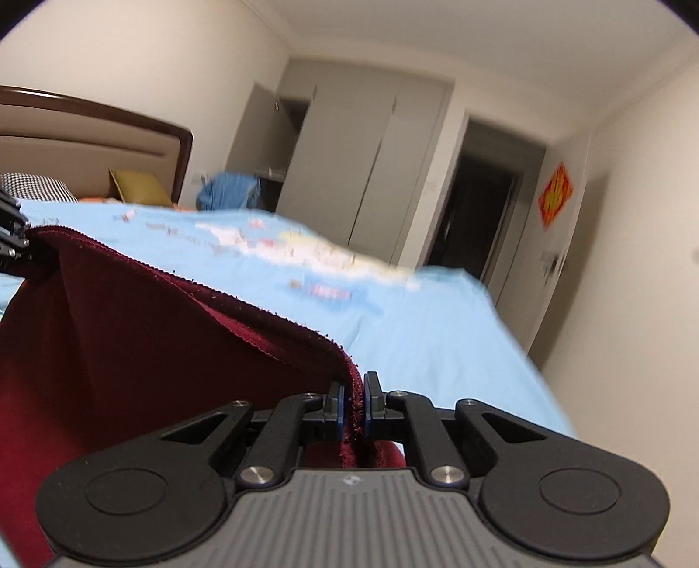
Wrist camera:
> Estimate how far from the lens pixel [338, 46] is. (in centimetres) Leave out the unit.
273
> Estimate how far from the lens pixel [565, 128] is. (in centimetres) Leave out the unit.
231
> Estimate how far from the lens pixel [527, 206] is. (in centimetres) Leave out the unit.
358
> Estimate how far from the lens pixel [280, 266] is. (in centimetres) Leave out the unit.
100
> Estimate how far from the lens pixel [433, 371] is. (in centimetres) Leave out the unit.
55
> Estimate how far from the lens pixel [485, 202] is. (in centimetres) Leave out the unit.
400
